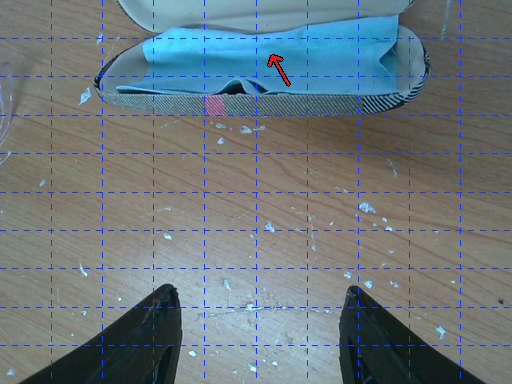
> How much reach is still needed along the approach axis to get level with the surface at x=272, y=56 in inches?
4.4
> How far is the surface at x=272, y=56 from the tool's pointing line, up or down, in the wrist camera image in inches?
up: 2.3
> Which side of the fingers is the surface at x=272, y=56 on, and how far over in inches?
right: 0.2
